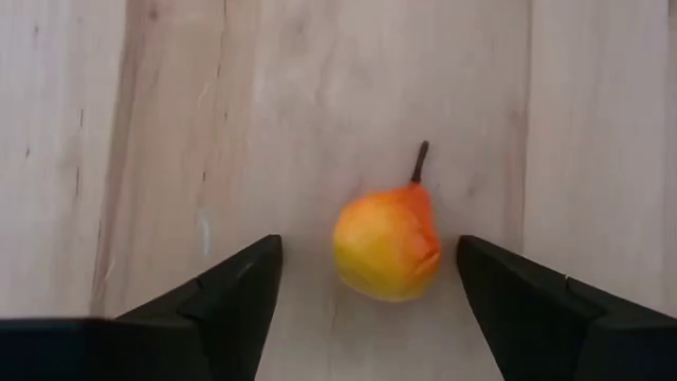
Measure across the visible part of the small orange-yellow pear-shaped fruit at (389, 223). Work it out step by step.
Actual span ~ 2.5 cm
Endpoints: (334, 230), (432, 219)
Span in the image = sqrt((432 - 334)**2 + (230 - 219)**2) = 99 px
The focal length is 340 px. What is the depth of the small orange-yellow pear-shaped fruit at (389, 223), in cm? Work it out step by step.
Depth = focal length * actual span / span in the image = 340 * 2.5 / 99 = 8.6 cm
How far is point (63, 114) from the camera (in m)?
0.109
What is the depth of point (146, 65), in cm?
11.0
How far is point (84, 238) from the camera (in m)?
0.107
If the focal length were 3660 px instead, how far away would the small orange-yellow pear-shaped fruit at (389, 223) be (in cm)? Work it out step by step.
Depth = focal length * actual span / span in the image = 3660 * 2.5 / 99 = 92.4 cm
